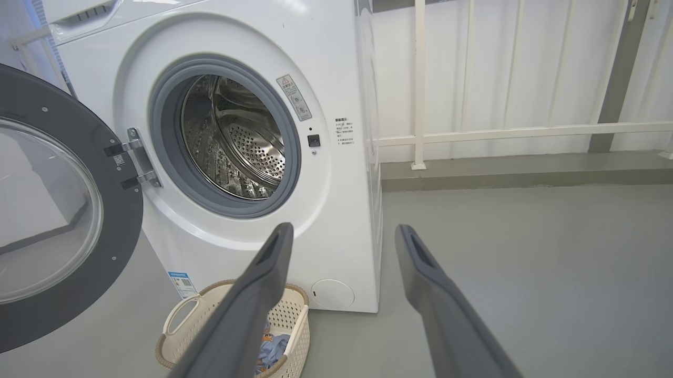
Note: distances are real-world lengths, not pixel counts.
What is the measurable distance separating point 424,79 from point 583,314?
3.121 ft

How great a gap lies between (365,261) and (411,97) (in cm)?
91.0

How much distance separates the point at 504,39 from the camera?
1.060 m

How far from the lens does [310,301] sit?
0.643m

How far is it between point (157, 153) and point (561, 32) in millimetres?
1450

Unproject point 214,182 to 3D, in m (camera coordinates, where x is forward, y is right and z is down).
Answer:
(0.635, -0.290, -0.007)

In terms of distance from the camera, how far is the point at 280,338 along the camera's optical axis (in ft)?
1.779

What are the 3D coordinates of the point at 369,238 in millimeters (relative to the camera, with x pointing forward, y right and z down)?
(525, 70, 105)

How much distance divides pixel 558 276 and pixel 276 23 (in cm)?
87.3

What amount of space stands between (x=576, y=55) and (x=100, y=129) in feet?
5.151

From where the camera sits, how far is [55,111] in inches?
16.42

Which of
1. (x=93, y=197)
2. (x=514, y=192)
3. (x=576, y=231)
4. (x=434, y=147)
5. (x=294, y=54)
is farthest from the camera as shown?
(x=434, y=147)

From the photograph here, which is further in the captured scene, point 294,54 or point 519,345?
point 519,345

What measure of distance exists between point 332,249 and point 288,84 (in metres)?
0.333

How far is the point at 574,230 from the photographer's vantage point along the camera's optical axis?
82.2 cm

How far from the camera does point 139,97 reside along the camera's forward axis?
50.5 cm

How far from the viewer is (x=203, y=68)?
0.456 metres

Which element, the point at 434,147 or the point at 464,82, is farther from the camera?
the point at 434,147

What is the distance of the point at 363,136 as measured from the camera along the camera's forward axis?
0.442 meters

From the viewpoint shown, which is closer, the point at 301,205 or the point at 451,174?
the point at 301,205

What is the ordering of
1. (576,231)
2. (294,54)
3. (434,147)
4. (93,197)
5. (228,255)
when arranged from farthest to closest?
1. (434,147)
2. (576,231)
3. (228,255)
4. (93,197)
5. (294,54)

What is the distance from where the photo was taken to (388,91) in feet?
3.984

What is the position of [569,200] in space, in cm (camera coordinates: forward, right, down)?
(98.5, 90.1, 6.1)
